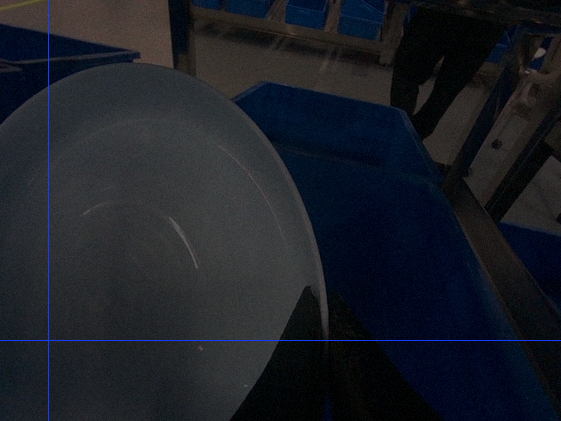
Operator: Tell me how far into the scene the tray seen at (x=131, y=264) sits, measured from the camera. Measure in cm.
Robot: 13.0 centimeters
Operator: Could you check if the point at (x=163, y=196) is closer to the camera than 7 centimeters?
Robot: no
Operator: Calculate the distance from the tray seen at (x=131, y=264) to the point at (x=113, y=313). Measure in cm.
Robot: 1.9 centimeters
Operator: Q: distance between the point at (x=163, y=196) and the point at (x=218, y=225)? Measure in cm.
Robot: 2.7 centimeters
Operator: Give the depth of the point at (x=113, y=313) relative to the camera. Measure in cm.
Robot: 12.9 centimeters
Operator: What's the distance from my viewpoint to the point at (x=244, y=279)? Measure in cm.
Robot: 11.2 centimeters
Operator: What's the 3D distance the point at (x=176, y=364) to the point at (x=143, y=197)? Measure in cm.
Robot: 6.1 centimeters
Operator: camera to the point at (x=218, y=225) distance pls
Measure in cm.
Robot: 11.9 centimeters
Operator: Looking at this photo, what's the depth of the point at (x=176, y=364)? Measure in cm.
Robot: 11.7 centimeters
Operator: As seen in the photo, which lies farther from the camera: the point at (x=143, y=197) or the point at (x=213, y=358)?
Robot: the point at (x=143, y=197)
